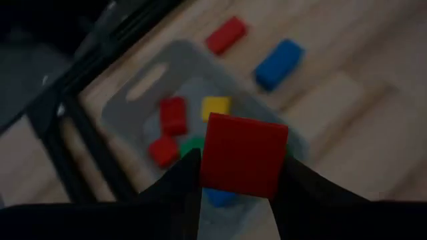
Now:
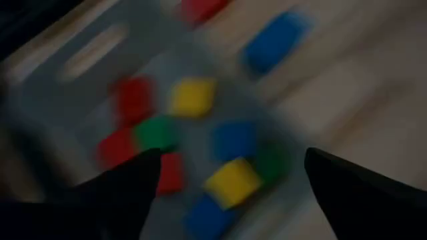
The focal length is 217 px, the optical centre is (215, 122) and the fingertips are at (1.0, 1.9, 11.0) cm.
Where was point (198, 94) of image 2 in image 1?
[219, 105]
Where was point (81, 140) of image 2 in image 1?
[137, 144]
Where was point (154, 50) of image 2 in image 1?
[186, 77]
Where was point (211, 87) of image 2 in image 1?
[229, 100]
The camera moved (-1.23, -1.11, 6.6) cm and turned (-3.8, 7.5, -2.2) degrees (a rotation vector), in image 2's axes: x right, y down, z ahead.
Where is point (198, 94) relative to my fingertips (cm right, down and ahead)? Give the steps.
In image 1: (219, 105)
Lens distortion: small
Corrected for the turn = (219, 105) rotated by (3.8, -7.5, 2.2) degrees = (191, 90)
Parallax in x = 191 - 198 = -7 px, too small to triangulate
Depth by eye: about 20.8 cm
Right of the camera = (x - centre x) * depth / focal length = (198 - 215) * 20.8 / 217 = -1.6 cm
Down from the camera = (y - centre y) * depth / focal length = (94 - 122) * 20.8 / 217 = -2.7 cm
Offset = (right, down, depth) - fingertips = (-1.6, -2.7, 20.8) - (1.0, 1.9, 11.0) = (-2.6, -4.6, 9.8) cm
Is that point where the fingertips would close? no
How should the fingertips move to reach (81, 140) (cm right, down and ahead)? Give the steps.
In image 1: (137, 144)
Lens distortion: small
Corrected for the turn = (137, 144) rotated by (3.8, -7.5, 2.2) degrees = (103, 127)
Parallax in x = 103 - 81 = 22 px
Pixels from centre = 103 - 215 = -112 px
Depth = (focal length * move right - pixels from centre * move ahead) / parallax = (217 * (-1.23) - (-112) * 6.6) / 22 = (-266.91 - (-739.2)) / 22 = 472.29 / 22 = 21.5 cm
Right of the camera = (x - centre x) * depth / focal length = (81 - 215) * 21.5 / 217 = -13.3 cm
Down from the camera = (y - centre y) * depth / focal length = (140 - 122) * 21.5 / 217 = 1.8 cm
Offset = (right, down, depth) - fingertips = (-13.3, 1.8, 21.5) - (1.0, 1.9, 11.0) = (-14.3, -0.1, 10.5) cm
Is that point where the fingertips would close? no
